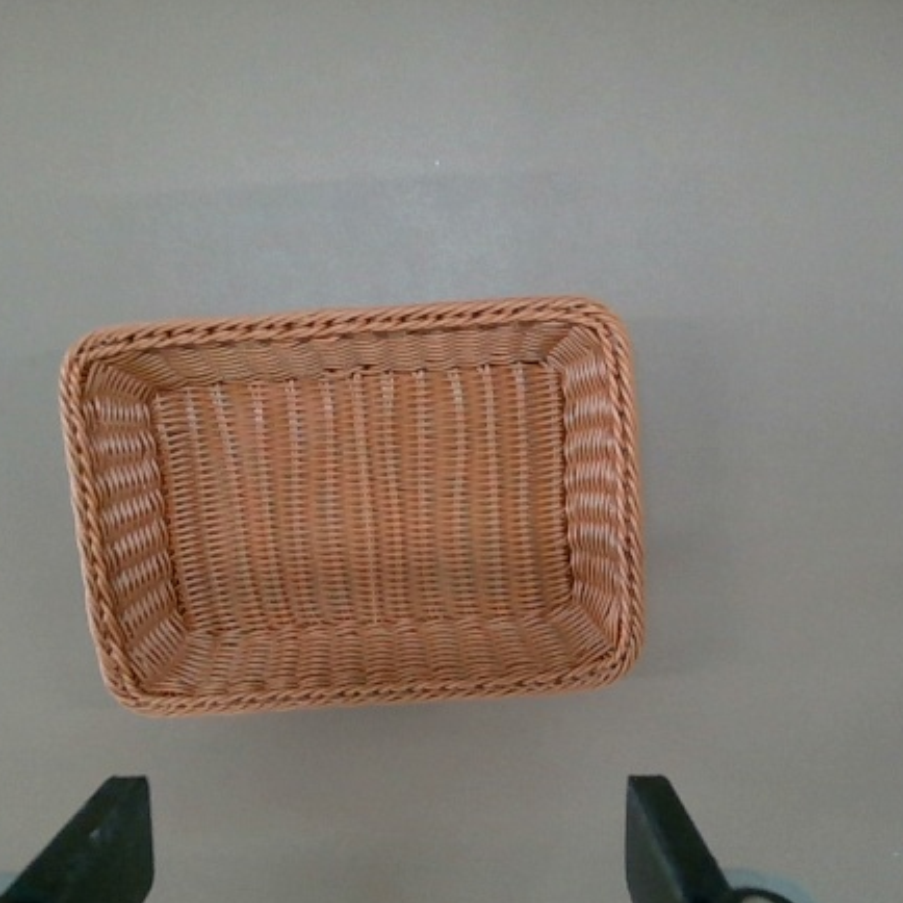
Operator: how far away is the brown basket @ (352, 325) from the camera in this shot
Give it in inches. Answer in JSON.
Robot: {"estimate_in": 18.8}
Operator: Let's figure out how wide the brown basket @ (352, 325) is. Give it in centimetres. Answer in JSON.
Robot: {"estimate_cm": 24.1}
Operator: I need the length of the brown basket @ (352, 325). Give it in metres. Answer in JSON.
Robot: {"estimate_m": 0.341}
